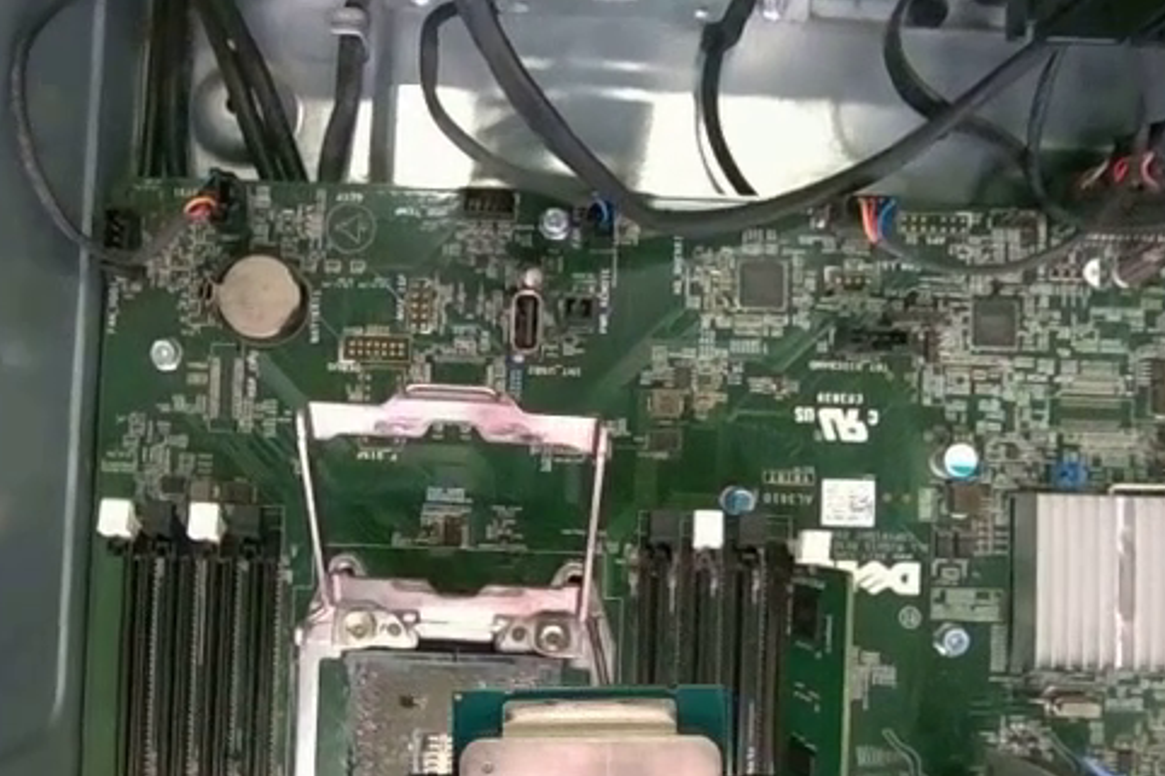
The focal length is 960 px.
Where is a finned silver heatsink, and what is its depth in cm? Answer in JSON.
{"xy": [1117, 581], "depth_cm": 22.1}
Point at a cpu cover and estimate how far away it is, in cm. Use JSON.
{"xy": [453, 426], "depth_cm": 23.5}
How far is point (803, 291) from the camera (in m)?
0.24
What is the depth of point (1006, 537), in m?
0.23
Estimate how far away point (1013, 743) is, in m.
0.23
